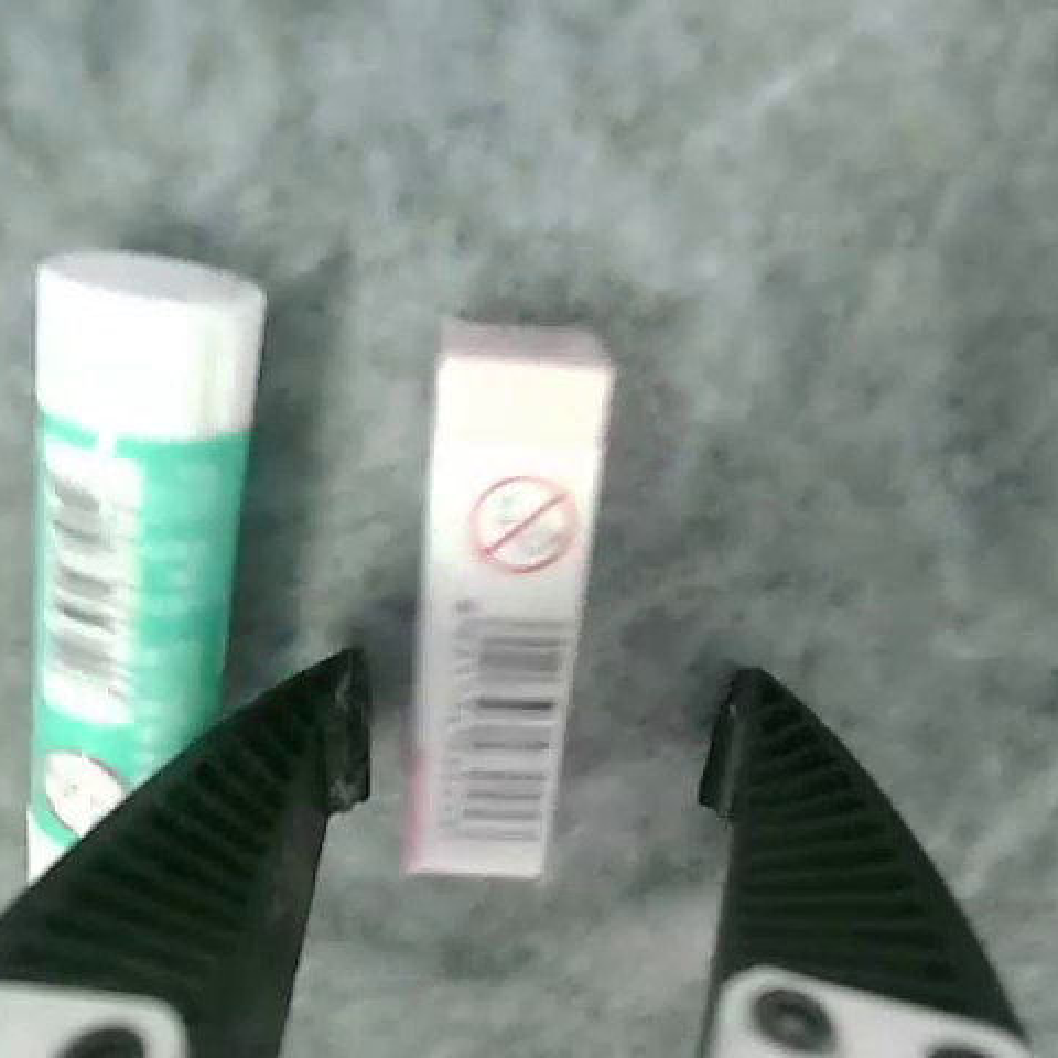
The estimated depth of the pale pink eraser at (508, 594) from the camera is 97 millimeters.
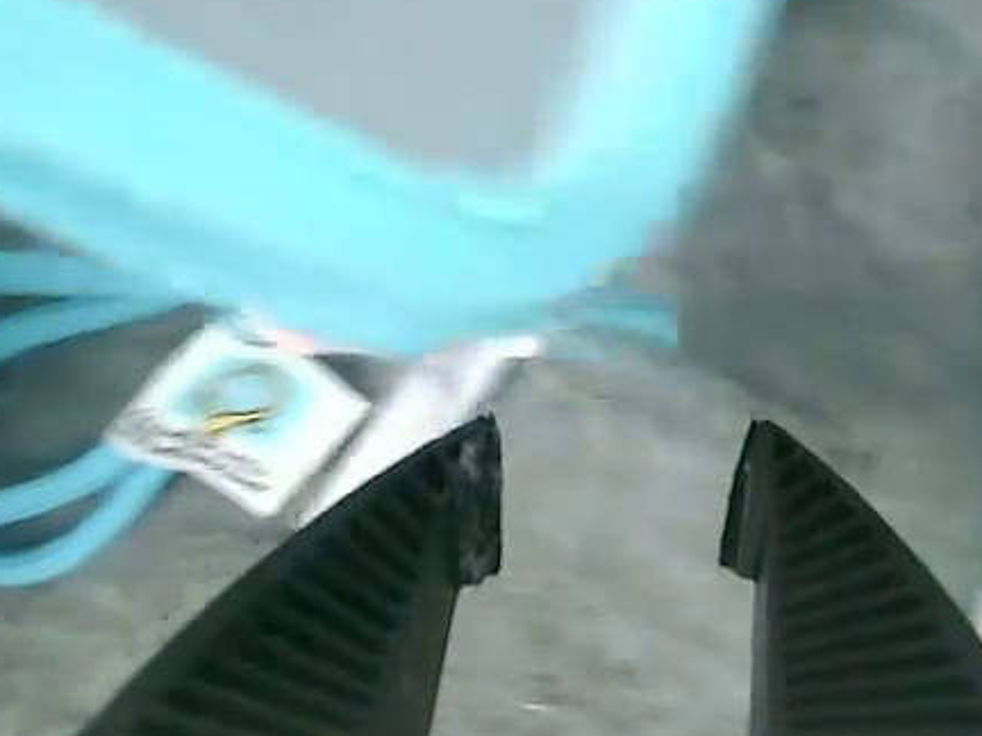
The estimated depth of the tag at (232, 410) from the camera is 158 millimeters.
